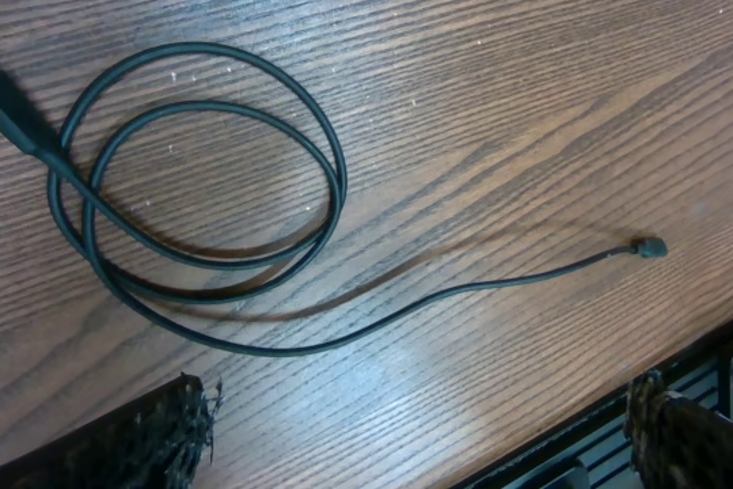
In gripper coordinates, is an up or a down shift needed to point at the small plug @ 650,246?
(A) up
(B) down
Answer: B
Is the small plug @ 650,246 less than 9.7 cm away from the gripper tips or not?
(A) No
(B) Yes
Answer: A
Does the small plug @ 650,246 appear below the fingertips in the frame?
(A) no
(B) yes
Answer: A
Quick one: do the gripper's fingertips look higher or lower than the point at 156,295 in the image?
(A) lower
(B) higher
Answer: A
